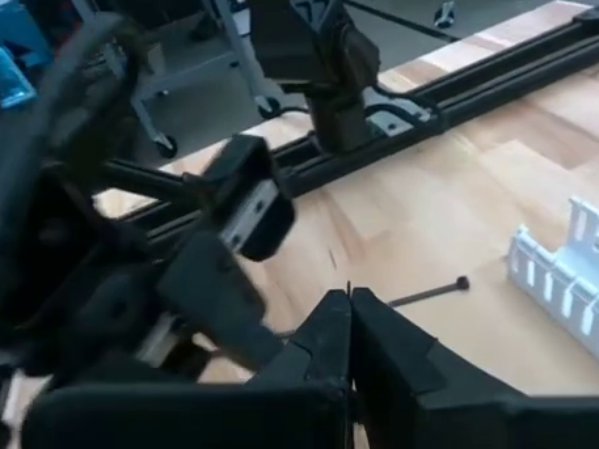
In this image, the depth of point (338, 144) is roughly 415 mm.
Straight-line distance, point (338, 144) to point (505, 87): 185 mm.
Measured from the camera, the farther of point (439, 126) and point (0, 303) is point (439, 126).
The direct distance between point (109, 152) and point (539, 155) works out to 356 mm.
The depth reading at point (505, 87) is 432 mm.
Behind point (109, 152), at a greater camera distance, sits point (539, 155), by 216 mm.
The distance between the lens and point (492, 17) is 2409 mm.
